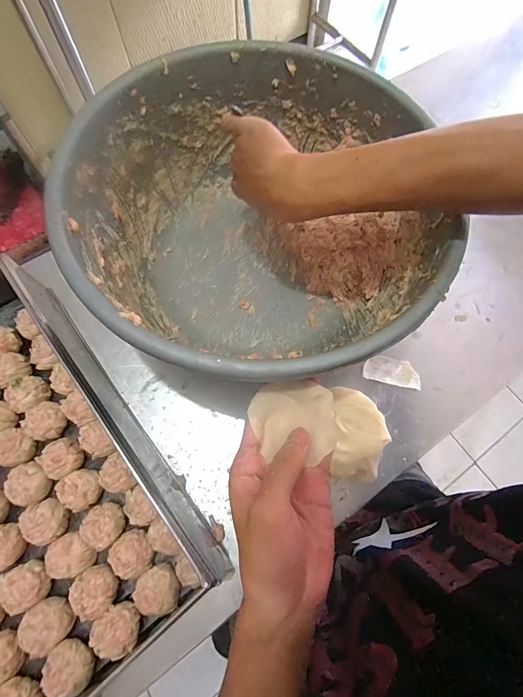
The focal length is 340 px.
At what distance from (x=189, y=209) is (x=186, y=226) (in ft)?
0.082

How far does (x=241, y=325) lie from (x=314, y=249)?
5.14 inches

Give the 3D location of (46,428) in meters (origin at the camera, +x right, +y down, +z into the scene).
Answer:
(-0.231, 0.086, 0.366)

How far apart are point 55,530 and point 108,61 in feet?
5.043

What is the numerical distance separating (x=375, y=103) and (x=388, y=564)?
0.468m

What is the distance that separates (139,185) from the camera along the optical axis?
0.415 m

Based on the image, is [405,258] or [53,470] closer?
[53,470]

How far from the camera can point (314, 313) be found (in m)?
0.445

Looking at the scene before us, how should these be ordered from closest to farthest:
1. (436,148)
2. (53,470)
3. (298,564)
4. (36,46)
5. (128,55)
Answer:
(298,564), (436,148), (53,470), (36,46), (128,55)

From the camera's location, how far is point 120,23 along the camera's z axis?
1.167 metres

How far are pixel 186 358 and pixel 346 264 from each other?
0.254 meters

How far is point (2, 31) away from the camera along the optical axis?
1.009 meters

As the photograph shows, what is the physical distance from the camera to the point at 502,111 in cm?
58.3

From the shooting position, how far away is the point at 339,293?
44.0cm

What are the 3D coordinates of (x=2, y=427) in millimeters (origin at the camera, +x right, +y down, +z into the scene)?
(-275, 84, 362)

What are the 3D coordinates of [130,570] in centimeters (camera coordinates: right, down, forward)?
(-12.3, 20.9, 32.0)

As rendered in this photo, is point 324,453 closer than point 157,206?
Yes

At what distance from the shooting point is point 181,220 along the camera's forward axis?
478 mm

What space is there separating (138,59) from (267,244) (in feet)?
4.297

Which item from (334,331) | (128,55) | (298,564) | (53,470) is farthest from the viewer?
(128,55)

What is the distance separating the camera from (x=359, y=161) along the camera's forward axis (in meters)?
0.277

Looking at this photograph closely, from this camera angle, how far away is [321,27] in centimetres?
147.9

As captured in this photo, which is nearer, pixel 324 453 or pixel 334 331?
pixel 324 453
